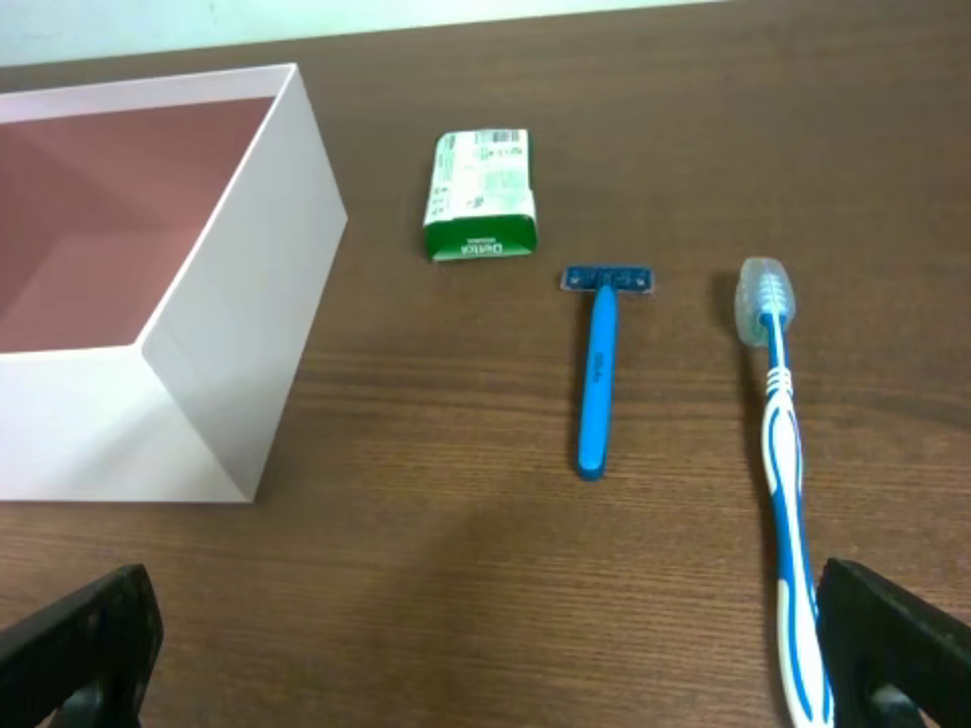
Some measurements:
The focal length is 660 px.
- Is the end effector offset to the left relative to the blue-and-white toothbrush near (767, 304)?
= Yep
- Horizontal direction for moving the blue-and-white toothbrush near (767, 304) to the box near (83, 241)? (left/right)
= left
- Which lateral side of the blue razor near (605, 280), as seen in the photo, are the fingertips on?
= left
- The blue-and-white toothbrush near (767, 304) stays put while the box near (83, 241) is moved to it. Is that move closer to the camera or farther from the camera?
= closer
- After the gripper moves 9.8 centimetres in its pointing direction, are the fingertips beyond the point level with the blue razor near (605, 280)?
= Nope
